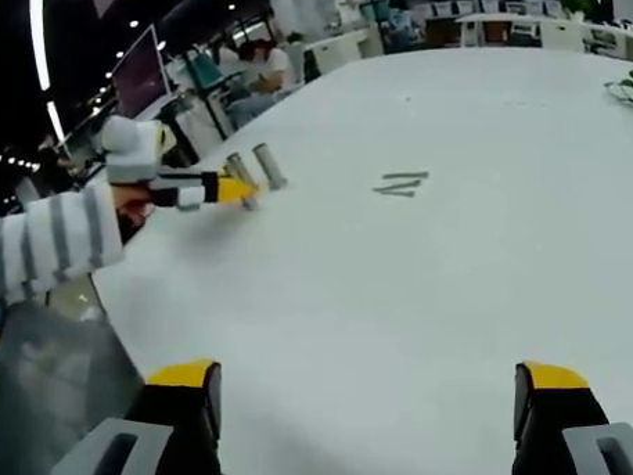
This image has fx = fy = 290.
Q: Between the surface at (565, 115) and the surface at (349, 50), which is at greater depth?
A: The surface at (349, 50)
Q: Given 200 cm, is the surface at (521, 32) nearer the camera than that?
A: No
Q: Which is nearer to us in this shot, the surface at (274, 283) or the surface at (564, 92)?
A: The surface at (274, 283)
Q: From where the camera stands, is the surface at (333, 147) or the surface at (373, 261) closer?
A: The surface at (373, 261)
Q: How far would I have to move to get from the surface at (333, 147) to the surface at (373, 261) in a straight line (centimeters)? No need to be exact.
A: Around 25 cm
